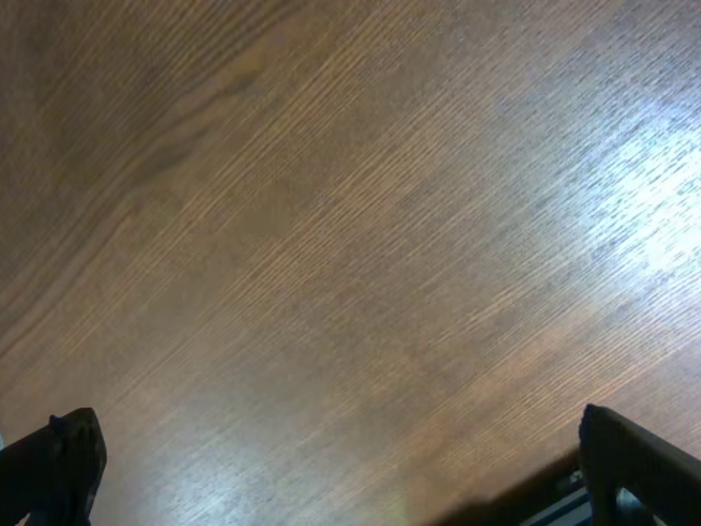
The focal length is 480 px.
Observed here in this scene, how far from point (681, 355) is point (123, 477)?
38.3 cm

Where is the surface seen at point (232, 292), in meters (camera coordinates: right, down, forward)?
(-0.070, 0.018, 0.280)

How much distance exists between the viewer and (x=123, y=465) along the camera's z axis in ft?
1.090

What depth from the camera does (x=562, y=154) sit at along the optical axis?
0.819ft

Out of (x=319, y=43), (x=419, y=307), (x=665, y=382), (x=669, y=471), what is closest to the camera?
(x=669, y=471)

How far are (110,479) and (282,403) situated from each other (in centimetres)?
14.9

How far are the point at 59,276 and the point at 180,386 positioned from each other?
0.101 m

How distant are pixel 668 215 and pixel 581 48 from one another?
0.339 feet

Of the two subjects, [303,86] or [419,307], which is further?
[419,307]

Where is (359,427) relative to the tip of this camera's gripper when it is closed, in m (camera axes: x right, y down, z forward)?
(0.010, 0.076, 0.224)

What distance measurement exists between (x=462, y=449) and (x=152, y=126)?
0.280 meters

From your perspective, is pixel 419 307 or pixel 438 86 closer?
pixel 438 86

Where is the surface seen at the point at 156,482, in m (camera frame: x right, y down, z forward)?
(-0.141, 0.160, 0.338)

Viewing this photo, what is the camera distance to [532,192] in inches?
10.14

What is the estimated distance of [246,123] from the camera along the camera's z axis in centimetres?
24.4

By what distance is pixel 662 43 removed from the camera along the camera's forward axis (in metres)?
0.230

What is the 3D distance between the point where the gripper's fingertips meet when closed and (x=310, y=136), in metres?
0.182

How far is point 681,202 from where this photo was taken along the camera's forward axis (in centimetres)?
26.0

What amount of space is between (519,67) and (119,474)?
1.205 ft

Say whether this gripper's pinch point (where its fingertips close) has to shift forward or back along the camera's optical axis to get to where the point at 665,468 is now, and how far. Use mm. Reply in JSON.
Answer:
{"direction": "back", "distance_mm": 22}

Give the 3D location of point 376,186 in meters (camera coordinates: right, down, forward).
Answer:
(0.013, -0.041, 0.256)

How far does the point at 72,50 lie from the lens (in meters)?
0.230

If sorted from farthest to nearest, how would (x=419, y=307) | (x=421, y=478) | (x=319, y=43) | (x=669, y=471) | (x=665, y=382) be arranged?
(x=421, y=478), (x=665, y=382), (x=419, y=307), (x=319, y=43), (x=669, y=471)

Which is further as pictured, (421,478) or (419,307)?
(421,478)

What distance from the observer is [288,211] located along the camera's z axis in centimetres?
26.1

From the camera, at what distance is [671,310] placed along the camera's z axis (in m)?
0.285

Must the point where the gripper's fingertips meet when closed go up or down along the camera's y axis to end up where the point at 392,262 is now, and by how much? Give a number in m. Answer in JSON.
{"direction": "up", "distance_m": 0.035}
